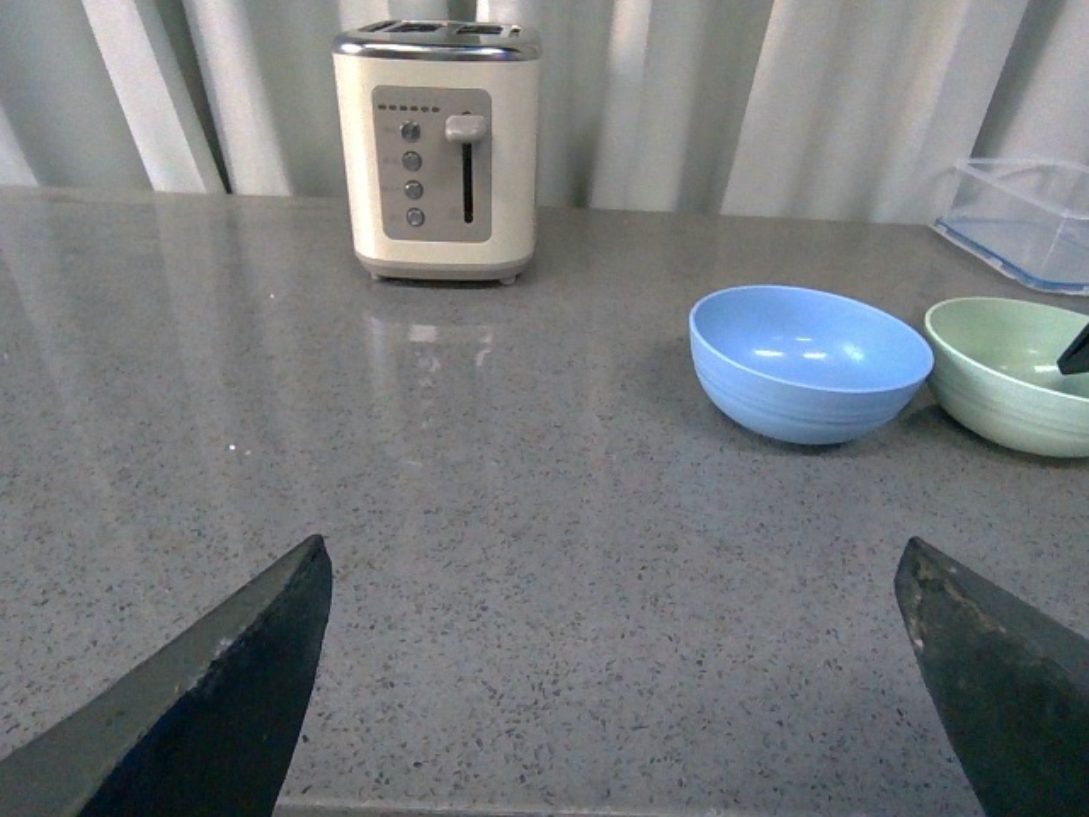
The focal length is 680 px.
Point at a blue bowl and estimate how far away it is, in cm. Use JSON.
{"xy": [810, 366], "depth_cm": 43.3}
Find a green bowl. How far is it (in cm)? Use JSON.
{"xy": [996, 378], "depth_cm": 35.5}
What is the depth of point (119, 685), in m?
0.069
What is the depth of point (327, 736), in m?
0.231
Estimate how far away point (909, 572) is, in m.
0.098
